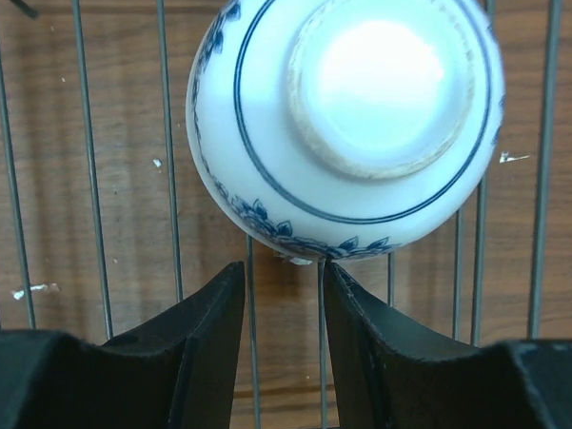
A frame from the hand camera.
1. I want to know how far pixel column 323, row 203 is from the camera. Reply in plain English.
The picture puts pixel column 323, row 203 at a depth of 0.109 m.
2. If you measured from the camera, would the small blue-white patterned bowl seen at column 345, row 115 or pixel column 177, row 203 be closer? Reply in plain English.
Of the small blue-white patterned bowl seen at column 345, row 115 and pixel column 177, row 203, the one in front from the camera's view is the small blue-white patterned bowl seen at column 345, row 115.
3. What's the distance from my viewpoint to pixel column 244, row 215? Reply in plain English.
In camera coordinates, pixel column 244, row 215 has a depth of 0.124 m.
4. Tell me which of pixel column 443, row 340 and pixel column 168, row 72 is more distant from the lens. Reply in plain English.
Comparing pixel column 443, row 340 with pixel column 168, row 72, the object at greater depth is pixel column 168, row 72.
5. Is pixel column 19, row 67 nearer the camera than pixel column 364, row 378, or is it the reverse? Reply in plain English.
For pixel column 19, row 67 versus pixel column 364, row 378, closer to the camera is pixel column 364, row 378.
